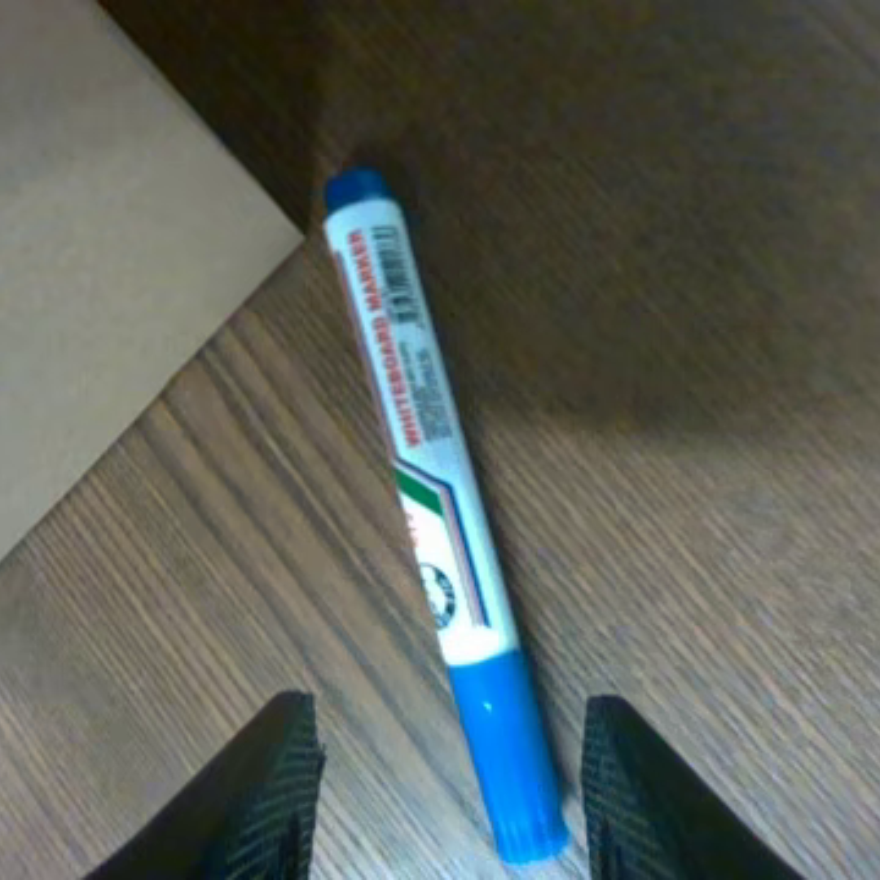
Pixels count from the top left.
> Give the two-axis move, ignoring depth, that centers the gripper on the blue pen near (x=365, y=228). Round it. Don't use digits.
left: two centimetres, up: four centimetres
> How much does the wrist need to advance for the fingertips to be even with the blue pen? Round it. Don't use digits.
nine centimetres
